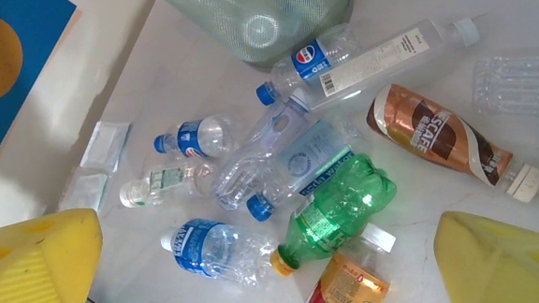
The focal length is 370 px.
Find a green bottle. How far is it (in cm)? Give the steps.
Pixel: (336, 213)
Edge pixels: (277, 271), (380, 169)
Apparent size = sqrt((380 - 277)^2 + (271 - 169)^2) = 145 px
Physical size ≈ 15.9 cm
Depth = focal length * physical size / apparent size = 370 * 15.9 / 145 = 40.6 cm
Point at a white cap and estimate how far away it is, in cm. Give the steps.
Pixel: (465, 26)
Edge pixels: (461, 19), (474, 43)
Apparent size = sqrt((474 - 461)^2 + (43 - 19)^2) = 27 px
Physical size ≈ 3.0 cm
Depth = focal length * physical size / apparent size = 370 * 3.0 / 27 = 41.1 cm
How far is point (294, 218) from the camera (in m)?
0.40
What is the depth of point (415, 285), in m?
0.35
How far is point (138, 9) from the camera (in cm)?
90.7
